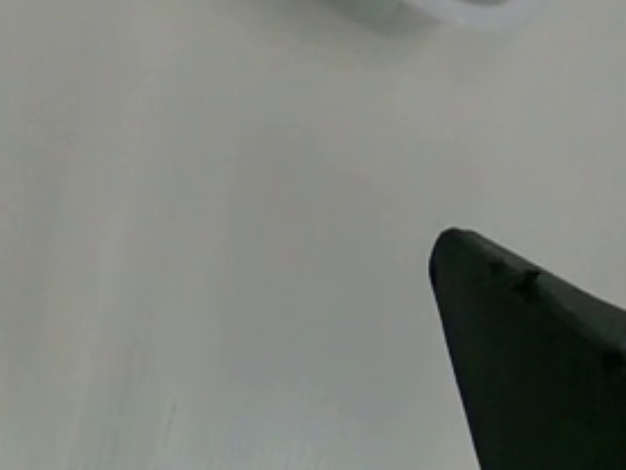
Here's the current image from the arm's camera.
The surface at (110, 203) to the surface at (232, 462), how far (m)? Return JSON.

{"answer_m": 0.139}

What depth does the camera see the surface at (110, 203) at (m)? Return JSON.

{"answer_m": 0.442}

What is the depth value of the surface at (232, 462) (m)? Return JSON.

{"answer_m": 0.433}

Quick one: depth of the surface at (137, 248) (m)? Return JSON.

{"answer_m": 0.441}

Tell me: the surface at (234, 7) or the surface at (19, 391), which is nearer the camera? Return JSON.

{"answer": "surface at (19, 391)"}

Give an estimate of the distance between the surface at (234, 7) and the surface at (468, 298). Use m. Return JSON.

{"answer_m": 0.371}

